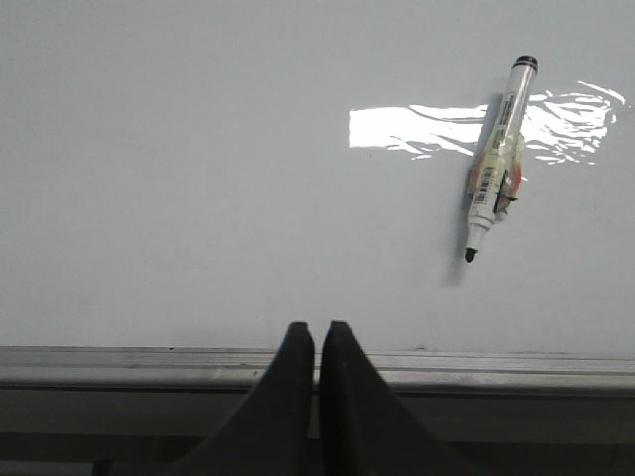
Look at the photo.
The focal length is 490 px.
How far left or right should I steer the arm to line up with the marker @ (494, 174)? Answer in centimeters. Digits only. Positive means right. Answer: 10
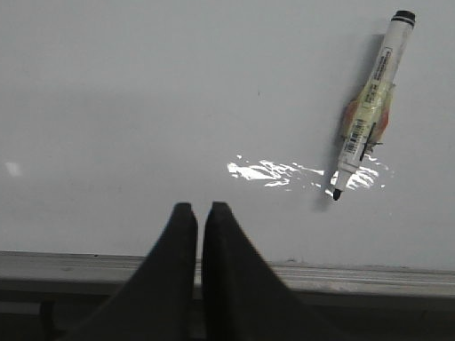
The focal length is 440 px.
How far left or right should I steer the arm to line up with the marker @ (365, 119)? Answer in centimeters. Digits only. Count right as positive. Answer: 11
